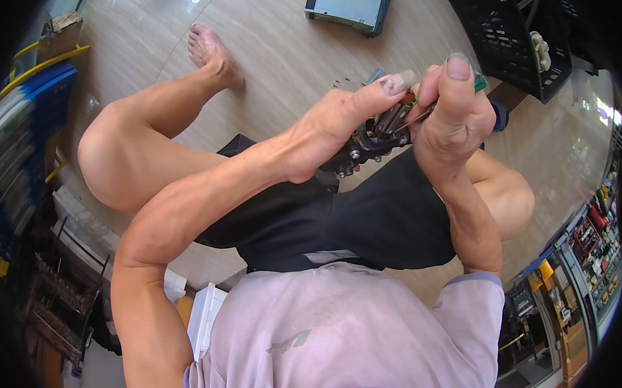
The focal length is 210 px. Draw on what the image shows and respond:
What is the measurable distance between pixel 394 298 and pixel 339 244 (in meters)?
0.15

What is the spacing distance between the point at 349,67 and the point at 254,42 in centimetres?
26.4

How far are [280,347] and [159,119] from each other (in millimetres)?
321

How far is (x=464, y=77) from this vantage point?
0.09 m

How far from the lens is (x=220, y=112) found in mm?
549

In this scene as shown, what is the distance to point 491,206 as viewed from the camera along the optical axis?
25.7cm

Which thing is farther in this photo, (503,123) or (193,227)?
(503,123)

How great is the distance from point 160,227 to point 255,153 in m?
0.13

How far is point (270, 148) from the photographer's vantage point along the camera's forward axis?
0.594 feet

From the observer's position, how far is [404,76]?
0.11m

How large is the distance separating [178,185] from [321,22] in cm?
50.5

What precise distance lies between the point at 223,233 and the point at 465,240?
372 millimetres

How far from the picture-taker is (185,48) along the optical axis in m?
0.41

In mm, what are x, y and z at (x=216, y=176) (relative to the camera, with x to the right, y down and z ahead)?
(-89, -17, 187)

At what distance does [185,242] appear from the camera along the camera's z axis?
0.20m

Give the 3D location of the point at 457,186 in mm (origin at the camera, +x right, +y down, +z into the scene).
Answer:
(142, -8, 171)

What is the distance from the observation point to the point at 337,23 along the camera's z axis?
40.7 centimetres

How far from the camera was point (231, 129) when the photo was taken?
593 millimetres

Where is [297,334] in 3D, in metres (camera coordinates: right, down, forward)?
(-0.013, 0.132, 0.168)
